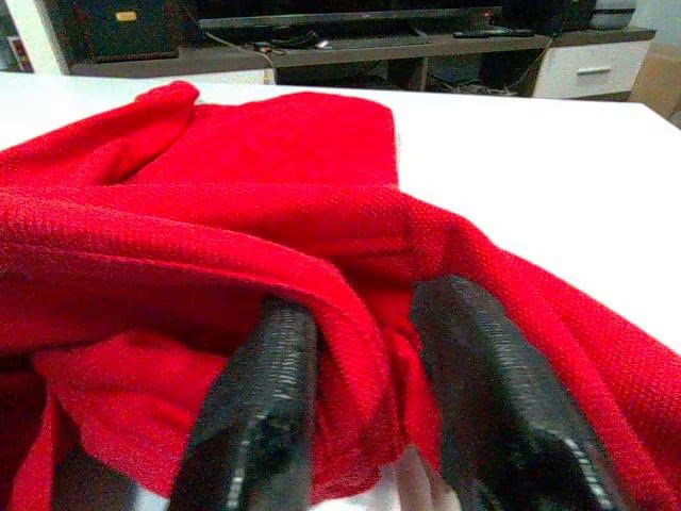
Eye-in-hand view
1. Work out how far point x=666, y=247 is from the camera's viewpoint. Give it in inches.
It's roughly 11.4in from the lens.
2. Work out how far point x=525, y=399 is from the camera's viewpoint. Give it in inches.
It's roughly 2.4in from the lens.
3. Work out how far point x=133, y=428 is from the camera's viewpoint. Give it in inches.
It's roughly 4.0in from the lens.
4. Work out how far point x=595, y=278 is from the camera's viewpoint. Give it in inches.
It's roughly 10.4in from the lens.
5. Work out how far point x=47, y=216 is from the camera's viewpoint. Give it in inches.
It's roughly 3.0in from the lens.
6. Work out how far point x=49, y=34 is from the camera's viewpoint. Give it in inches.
It's roughly 43.2in from the lens.
